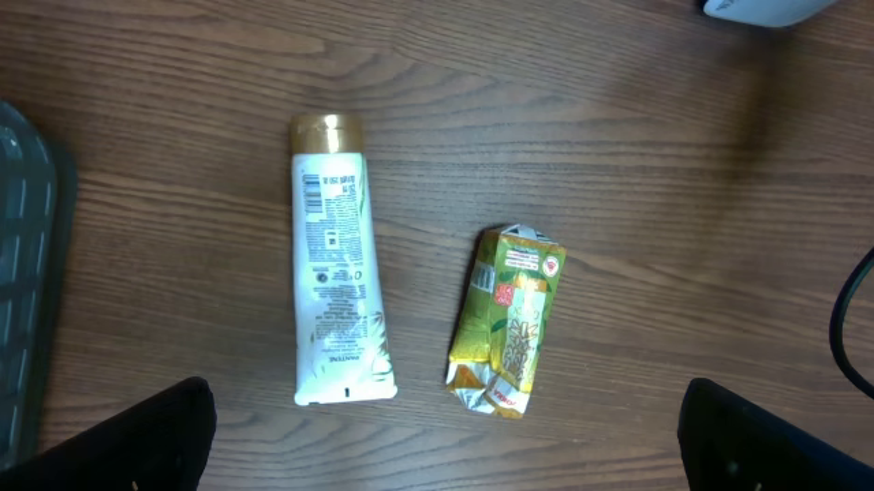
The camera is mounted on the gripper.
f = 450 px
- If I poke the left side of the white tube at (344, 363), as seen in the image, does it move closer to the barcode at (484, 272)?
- Yes
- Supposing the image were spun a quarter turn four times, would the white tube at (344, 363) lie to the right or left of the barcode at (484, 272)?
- Left
